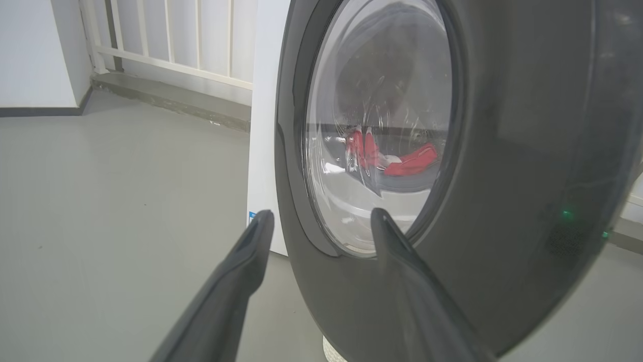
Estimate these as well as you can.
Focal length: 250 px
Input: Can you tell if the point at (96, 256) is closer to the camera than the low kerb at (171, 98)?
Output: Yes
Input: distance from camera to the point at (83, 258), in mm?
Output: ~588 mm
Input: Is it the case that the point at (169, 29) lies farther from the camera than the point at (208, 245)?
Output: Yes
